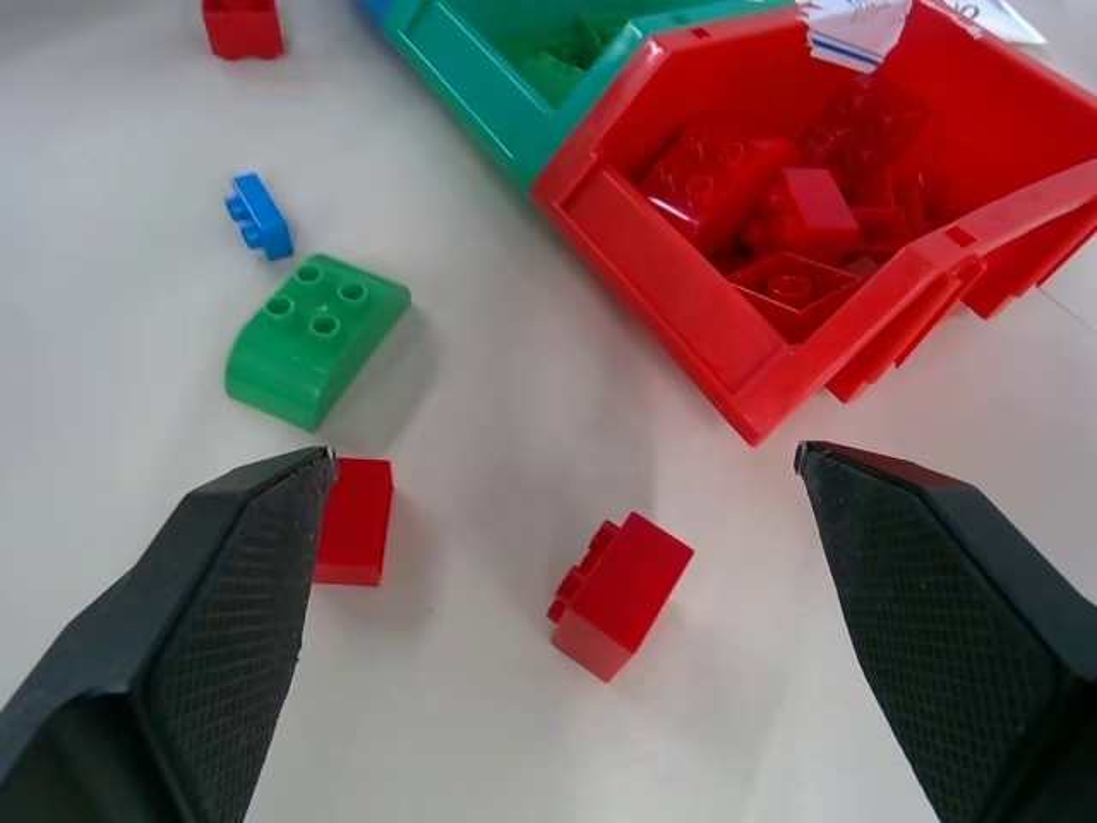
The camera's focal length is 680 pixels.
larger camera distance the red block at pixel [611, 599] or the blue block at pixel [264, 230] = The blue block
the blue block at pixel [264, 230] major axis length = 3.2 cm
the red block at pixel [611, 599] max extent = 4.1 cm
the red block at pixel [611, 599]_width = 2.5 cm
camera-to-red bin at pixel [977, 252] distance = 18.5 cm
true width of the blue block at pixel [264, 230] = 1.5 cm
